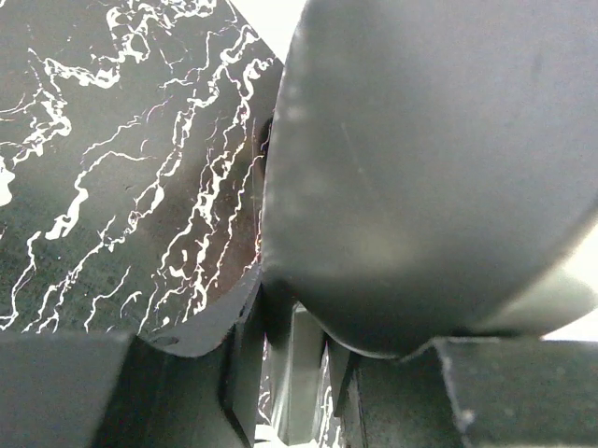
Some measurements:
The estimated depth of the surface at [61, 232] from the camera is 29.4 centimetres.
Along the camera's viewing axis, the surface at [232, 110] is 47.6 centimetres out.
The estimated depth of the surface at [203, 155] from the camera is 42.3 centimetres.
